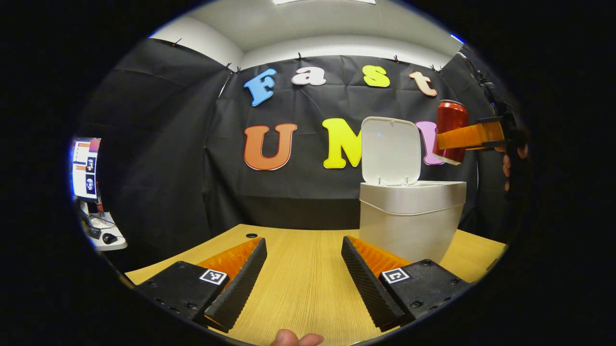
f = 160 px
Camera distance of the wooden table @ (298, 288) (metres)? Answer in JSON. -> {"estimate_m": 0.258}
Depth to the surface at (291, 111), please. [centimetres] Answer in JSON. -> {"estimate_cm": 78.3}
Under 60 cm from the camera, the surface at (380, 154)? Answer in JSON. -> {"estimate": true}
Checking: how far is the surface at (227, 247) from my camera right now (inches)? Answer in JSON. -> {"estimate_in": 16.5}
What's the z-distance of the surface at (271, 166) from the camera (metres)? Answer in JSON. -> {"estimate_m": 0.768}
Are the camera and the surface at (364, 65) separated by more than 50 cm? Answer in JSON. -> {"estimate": true}
